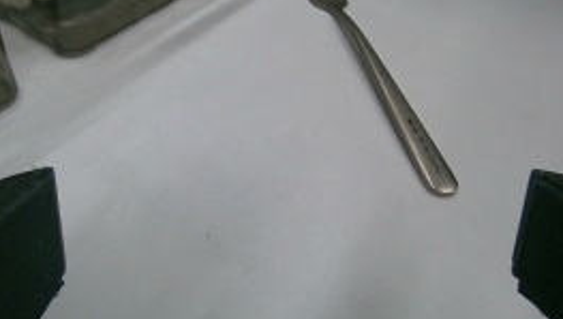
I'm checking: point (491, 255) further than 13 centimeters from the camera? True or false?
true
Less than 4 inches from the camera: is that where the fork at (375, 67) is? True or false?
false
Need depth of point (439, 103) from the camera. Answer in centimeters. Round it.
In this image, the depth of point (439, 103) is roughly 22 centimeters.
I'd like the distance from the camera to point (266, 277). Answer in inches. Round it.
Point (266, 277) has a depth from the camera of 6 inches.
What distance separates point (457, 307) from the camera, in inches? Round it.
Point (457, 307) sits 6 inches from the camera.
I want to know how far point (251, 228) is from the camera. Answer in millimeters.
From the lens, point (251, 228) is about 161 millimeters away.
